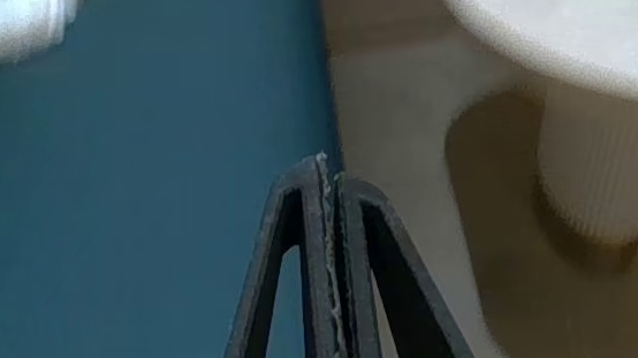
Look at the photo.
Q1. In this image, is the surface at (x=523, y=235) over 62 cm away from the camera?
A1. yes

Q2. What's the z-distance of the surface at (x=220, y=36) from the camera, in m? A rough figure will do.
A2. About 0.96 m.

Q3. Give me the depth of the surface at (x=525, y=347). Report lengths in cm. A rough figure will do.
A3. Maybe 109 cm.

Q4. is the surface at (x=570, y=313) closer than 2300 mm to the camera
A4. yes

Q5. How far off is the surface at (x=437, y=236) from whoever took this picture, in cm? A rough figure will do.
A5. Around 126 cm.

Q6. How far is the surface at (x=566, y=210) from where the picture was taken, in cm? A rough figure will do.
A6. 118 cm, roughly.

